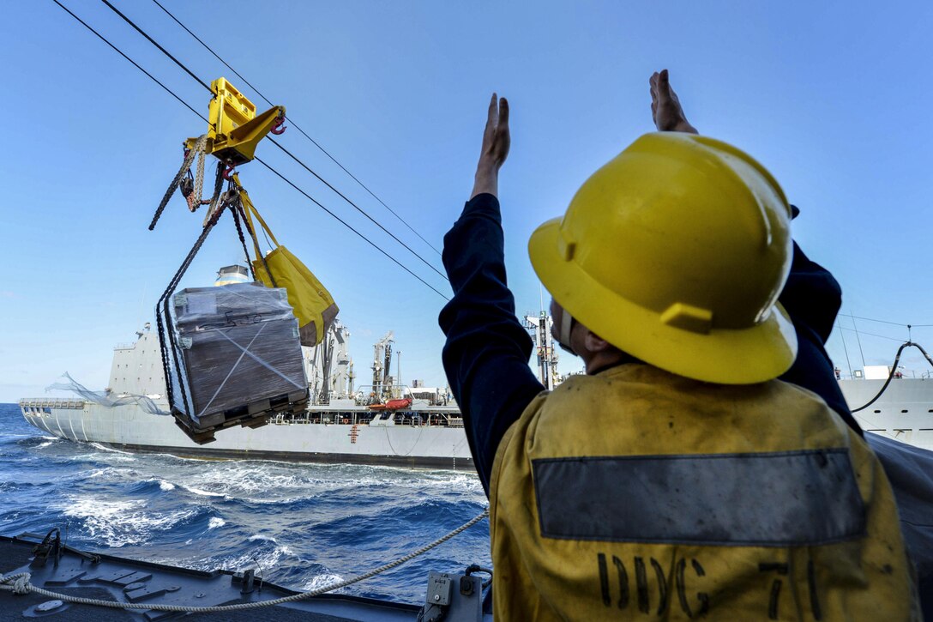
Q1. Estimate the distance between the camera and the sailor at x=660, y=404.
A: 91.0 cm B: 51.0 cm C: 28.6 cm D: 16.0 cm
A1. B

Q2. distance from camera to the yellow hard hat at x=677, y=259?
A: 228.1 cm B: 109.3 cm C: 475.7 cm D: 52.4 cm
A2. D

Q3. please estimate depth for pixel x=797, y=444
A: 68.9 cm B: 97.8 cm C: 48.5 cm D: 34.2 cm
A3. C

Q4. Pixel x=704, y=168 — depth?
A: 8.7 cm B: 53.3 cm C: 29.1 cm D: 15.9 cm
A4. B

